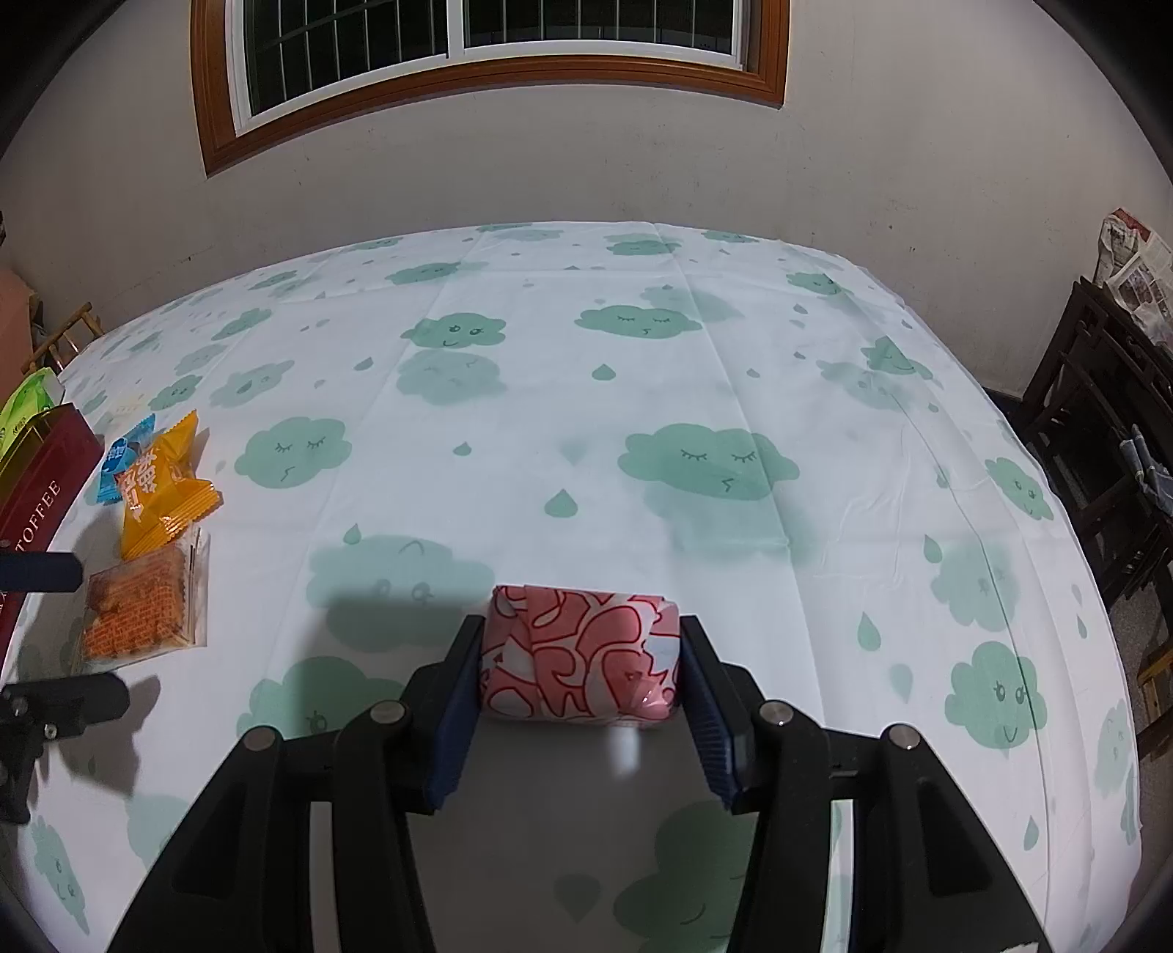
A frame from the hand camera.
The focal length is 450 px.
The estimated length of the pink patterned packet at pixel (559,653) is 0.05 m.
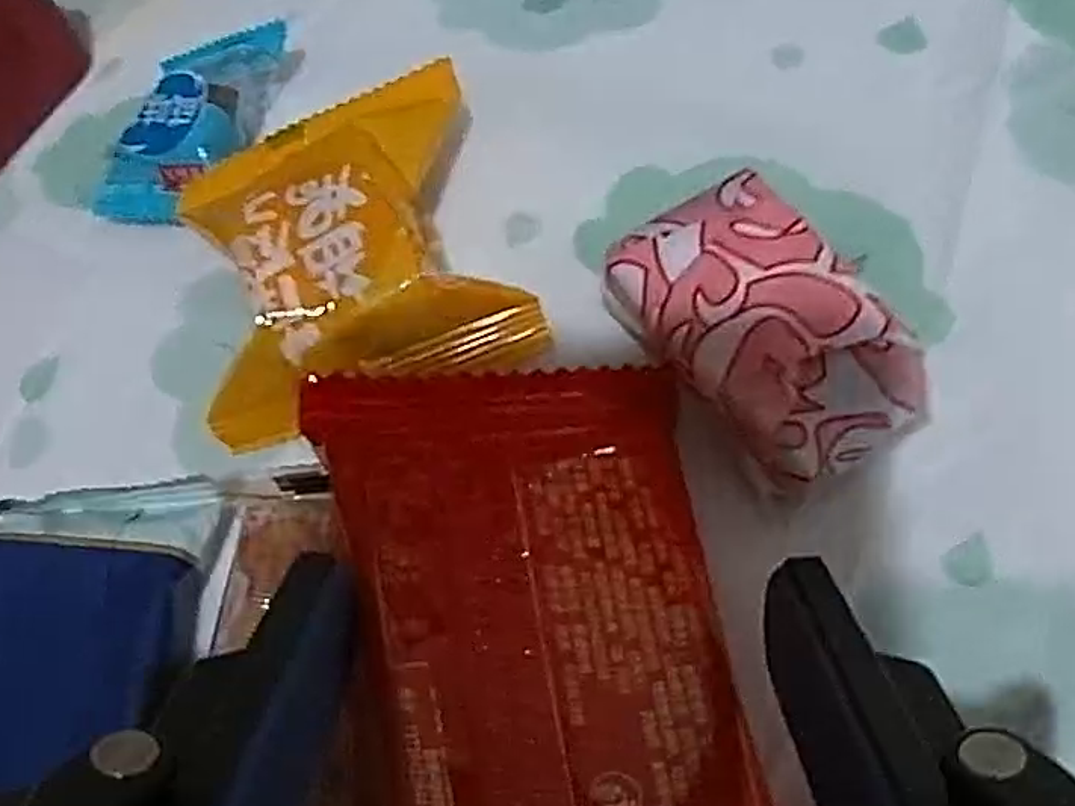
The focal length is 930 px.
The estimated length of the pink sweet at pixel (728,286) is 0.05 m.
